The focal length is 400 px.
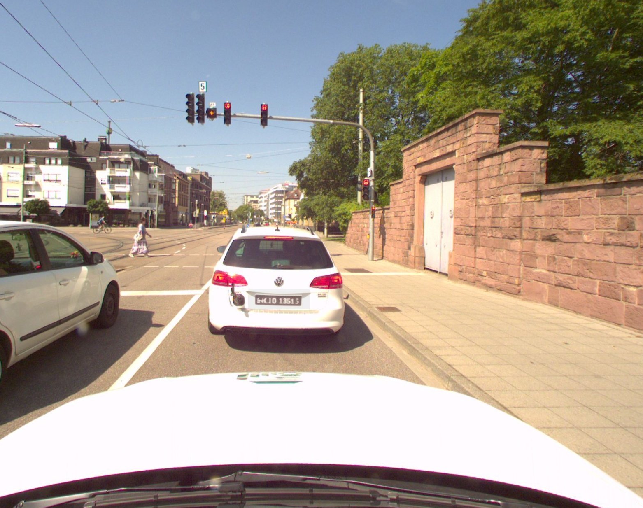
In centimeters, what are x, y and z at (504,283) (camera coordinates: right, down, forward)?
(345, 51, 840)

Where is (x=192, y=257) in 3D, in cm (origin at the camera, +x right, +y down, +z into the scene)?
(-522, 16, 1549)

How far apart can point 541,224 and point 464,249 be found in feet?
8.37

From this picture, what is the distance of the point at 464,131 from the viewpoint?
32.1ft

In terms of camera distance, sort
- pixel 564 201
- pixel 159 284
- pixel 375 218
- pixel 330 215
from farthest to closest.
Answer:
pixel 330 215
pixel 375 218
pixel 159 284
pixel 564 201

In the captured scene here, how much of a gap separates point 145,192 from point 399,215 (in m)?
67.3

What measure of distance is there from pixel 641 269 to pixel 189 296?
22.6ft

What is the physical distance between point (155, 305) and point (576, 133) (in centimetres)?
1374

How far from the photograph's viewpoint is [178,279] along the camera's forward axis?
990cm

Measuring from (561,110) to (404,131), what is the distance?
11322 mm

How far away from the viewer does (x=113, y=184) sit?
66.4 meters

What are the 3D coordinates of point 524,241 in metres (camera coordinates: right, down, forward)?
(3.59, -0.27, 7.85)

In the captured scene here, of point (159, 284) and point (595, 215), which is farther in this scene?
point (159, 284)

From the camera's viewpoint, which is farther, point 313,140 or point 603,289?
point 313,140

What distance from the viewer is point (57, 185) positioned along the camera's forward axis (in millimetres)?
59534

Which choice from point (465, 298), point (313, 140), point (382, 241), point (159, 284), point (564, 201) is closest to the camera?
point (564, 201)

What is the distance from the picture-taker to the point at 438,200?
1198 cm

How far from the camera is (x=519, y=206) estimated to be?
7932 mm

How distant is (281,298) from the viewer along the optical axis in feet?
15.4

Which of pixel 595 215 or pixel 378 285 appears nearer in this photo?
pixel 595 215

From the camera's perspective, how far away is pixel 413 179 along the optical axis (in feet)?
42.6

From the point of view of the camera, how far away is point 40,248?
3859 millimetres

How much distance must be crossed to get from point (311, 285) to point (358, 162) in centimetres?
2172
